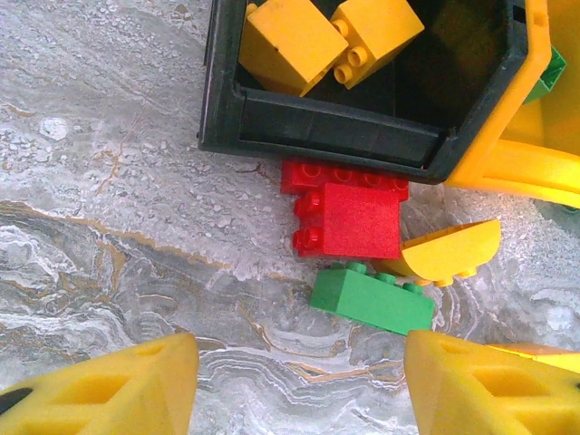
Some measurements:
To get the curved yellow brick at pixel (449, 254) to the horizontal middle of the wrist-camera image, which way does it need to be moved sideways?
left

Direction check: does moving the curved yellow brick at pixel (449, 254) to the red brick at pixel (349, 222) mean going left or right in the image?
left

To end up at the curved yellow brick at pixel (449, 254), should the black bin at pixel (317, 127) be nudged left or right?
right

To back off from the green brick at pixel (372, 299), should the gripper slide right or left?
left

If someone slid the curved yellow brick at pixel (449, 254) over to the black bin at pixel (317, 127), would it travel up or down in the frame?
up

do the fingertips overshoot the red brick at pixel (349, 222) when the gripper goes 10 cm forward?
yes

